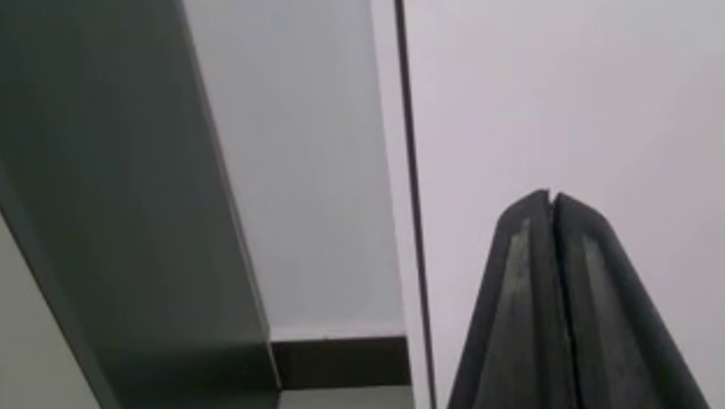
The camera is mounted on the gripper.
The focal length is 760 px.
The picture puts point <649, 17> at a depth of 0.307 m.
The depth of point <575, 52> is 0.319 m.
The z-distance from the camera to point <335, 56> is 0.632 m.
Between point <363, 342> and point <589, 89>, the nearer to the camera turns out to be point <589, 89>.
The picture puts point <498, 194> at a depth of 0.366 m.
